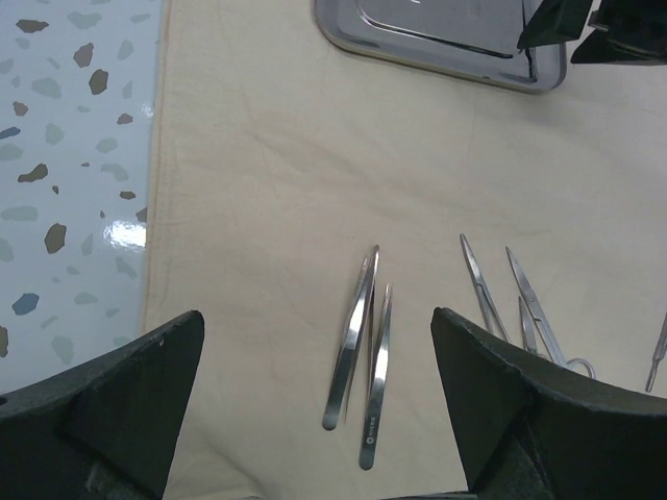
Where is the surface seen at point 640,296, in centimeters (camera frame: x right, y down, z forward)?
(27.1, 3.9, 36.3)

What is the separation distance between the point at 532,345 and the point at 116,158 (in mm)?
347

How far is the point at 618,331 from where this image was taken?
35.1 centimetres

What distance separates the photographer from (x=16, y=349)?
249 millimetres

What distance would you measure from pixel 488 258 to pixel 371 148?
0.432 feet

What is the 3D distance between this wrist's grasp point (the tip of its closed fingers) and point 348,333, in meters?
0.149

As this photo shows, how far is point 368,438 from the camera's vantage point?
28.5cm

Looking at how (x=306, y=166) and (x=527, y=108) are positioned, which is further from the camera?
(x=527, y=108)

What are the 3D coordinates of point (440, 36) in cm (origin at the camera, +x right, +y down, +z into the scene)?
(9.0, -19.6, 36.5)

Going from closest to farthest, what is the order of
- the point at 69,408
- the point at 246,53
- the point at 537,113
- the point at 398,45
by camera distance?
the point at 69,408 → the point at 246,53 → the point at 398,45 → the point at 537,113

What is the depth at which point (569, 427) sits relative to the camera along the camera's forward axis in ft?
0.211

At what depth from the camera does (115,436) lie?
0.289 ft

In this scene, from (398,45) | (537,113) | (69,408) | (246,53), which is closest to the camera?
(69,408)

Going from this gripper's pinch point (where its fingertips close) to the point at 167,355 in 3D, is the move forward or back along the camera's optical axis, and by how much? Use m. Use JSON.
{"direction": "back", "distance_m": 0.032}

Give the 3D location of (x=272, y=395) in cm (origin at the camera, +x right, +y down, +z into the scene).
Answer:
(-4.6, 9.6, 27.5)

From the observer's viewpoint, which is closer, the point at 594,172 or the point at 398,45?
the point at 398,45

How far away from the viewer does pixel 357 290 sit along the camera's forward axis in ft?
0.992

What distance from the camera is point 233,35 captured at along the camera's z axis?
320mm

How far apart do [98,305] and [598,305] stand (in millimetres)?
394

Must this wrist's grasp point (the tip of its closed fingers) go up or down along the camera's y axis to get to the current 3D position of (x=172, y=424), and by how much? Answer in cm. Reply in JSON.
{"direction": "down", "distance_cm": 2.6}

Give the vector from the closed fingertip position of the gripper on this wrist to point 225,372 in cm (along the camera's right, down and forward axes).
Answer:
(-6.9, 5.5, 12.3)

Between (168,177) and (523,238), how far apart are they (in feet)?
0.945

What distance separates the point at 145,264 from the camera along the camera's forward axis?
27.4 cm

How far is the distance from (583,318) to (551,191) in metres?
0.114

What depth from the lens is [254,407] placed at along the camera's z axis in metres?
0.271

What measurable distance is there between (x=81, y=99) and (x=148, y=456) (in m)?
0.280
